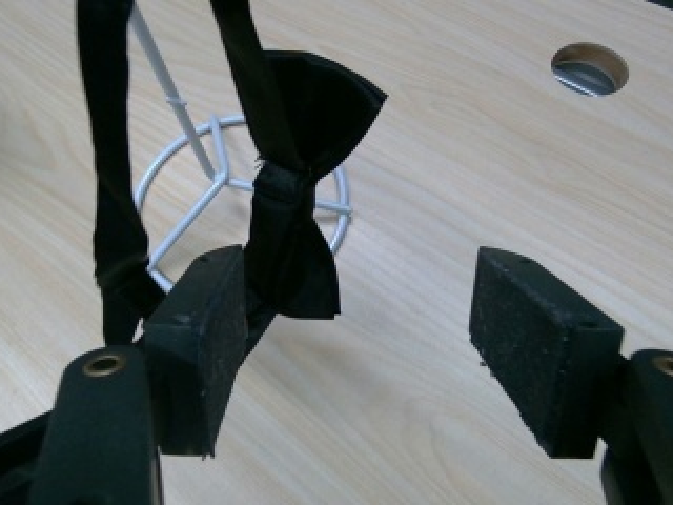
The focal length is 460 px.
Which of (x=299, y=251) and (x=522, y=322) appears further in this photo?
(x=299, y=251)

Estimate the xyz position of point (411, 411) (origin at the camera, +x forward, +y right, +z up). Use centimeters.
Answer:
(22.9, 3.7, -7.9)

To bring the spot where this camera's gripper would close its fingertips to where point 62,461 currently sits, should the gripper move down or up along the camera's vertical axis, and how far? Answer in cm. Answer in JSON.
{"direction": "down", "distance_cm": 1.7}

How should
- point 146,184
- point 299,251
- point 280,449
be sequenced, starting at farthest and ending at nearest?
point 146,184 > point 280,449 > point 299,251

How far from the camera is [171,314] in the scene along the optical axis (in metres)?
0.071

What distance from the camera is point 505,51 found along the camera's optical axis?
1.062 feet

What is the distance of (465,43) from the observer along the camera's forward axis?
32.9cm

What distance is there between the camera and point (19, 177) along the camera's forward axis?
0.991 ft

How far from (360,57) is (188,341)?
30.6 centimetres

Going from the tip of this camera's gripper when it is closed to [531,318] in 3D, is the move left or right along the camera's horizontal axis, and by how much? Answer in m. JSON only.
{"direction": "right", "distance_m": 0.030}

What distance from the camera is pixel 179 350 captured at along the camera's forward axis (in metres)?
0.068

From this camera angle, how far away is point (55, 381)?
0.242 metres

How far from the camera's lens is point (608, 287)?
251 millimetres

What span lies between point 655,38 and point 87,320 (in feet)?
1.351

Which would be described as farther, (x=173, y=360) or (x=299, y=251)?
(x=299, y=251)

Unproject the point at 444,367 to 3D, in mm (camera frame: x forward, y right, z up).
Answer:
(237, 55, -59)

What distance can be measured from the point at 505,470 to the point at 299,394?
4.11 inches

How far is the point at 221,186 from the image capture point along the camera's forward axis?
260 mm

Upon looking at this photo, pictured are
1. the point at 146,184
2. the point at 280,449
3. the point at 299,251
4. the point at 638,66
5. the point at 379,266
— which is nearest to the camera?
the point at 299,251

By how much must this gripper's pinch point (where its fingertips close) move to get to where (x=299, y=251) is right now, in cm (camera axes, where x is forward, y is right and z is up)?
(5.1, -1.8, 0.7)

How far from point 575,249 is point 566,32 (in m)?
0.171

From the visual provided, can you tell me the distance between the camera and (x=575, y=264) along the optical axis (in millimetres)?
257

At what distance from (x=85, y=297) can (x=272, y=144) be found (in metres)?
0.188

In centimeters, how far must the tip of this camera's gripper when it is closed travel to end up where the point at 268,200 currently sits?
5.3

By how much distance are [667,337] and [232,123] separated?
0.925ft

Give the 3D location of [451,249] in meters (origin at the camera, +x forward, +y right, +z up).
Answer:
(0.264, 0.065, 0.002)

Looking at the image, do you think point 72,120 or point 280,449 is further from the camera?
point 72,120
